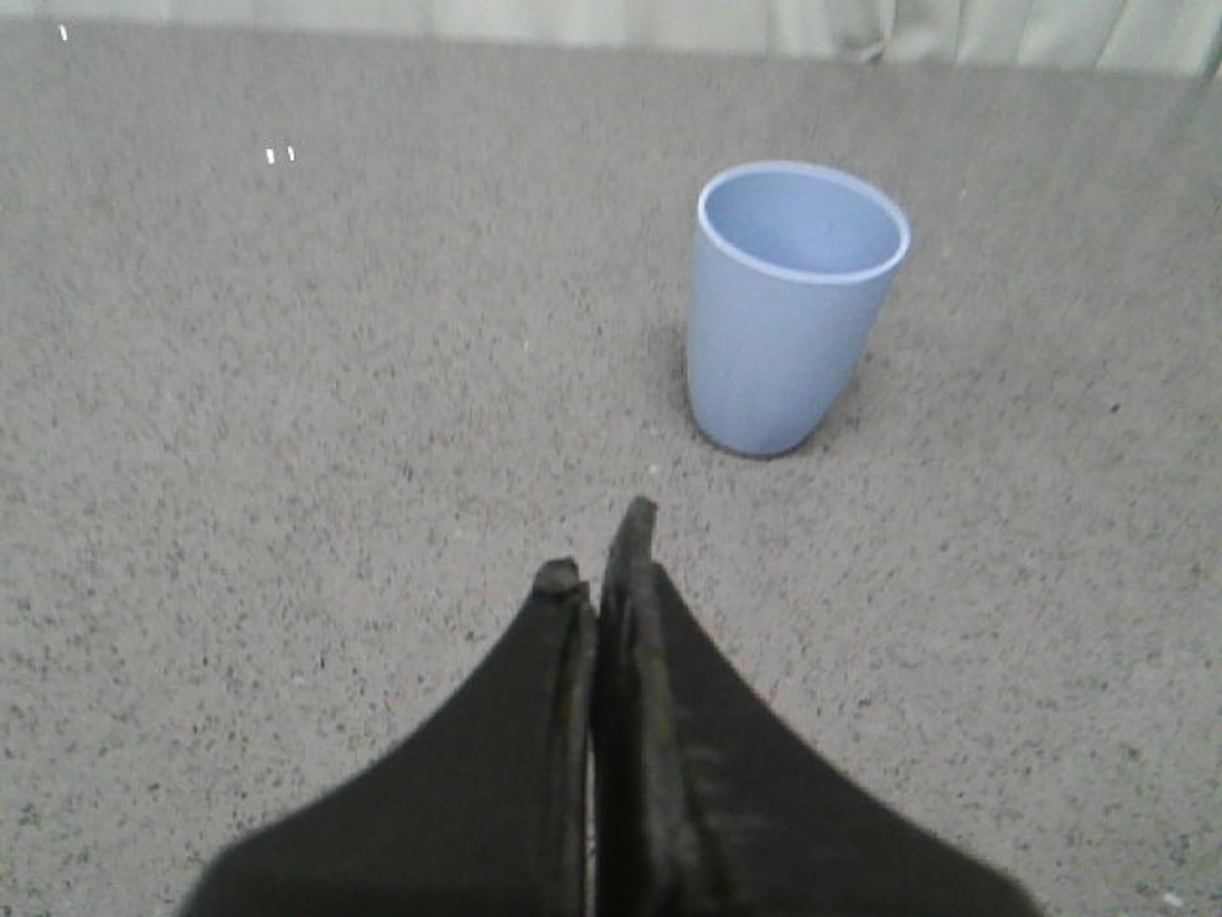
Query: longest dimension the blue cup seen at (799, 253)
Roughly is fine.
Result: 0.12 meters
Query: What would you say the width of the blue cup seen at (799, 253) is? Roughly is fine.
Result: 0.07 meters
